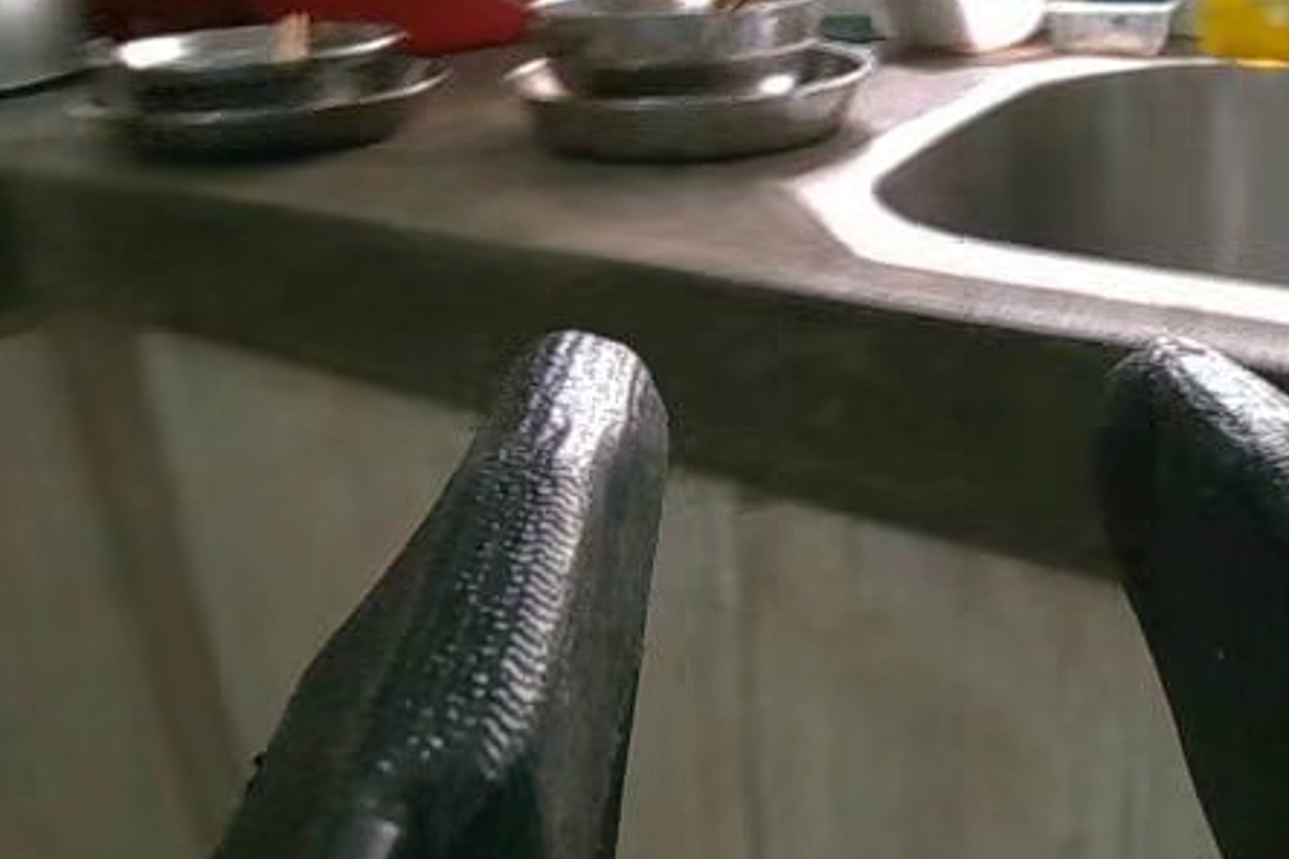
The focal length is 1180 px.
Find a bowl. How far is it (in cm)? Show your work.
Location: (988, 10)
Edge pixels: (876, 13), (1044, 7)
Size in pixels = sqrt((1044 - 876)^2 + (13 - 7)^2) = 168 px
Actual size: about 11.5 cm
Distance = focal length * actual size / size in pixels = 1180 * 11.5 / 168 = 80.8 cm
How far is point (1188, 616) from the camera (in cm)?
8.5
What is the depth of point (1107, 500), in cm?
10.2
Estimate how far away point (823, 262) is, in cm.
40.1
